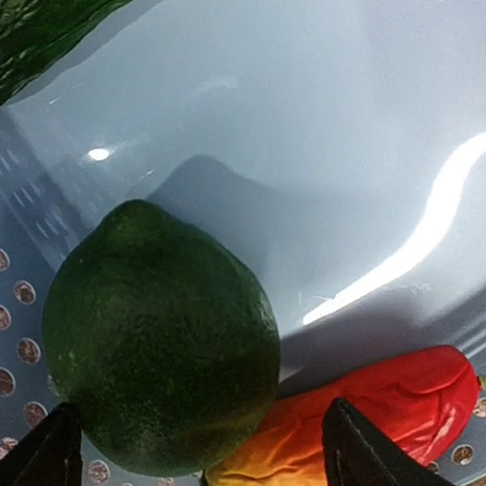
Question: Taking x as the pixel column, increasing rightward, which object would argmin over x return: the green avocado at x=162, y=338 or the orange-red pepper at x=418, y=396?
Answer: The green avocado

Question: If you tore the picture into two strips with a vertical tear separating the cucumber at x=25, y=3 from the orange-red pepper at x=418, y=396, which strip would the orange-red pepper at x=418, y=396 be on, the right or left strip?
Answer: Right

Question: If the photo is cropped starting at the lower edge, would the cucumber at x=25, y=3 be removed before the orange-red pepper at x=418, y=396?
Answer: No

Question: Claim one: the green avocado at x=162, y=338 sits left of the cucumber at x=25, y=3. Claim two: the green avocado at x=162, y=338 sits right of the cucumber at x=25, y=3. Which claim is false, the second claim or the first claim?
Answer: The first claim

